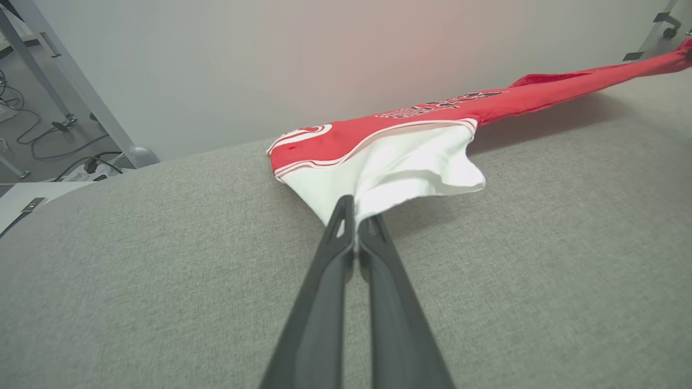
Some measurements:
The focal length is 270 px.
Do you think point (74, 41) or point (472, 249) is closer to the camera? point (472, 249)
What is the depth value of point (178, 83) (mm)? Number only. 394
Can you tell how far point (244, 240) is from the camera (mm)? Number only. 190
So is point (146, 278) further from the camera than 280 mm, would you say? no
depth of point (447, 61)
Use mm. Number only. 456
